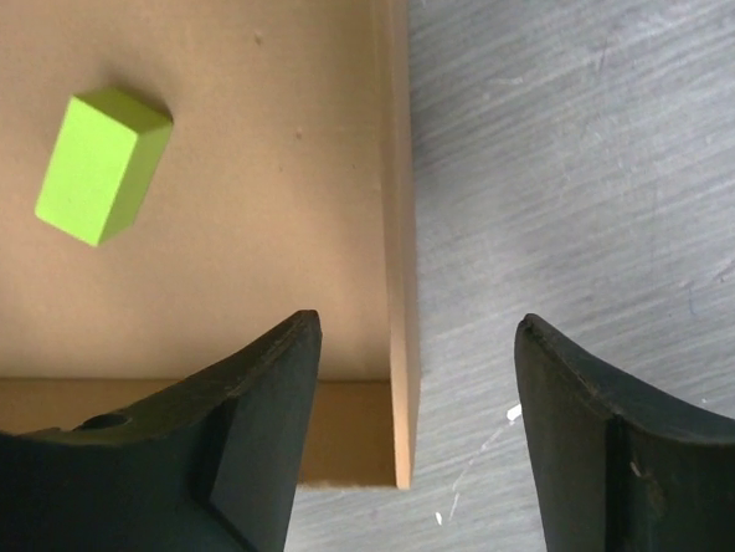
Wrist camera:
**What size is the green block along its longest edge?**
It's about 2.1 inches long.

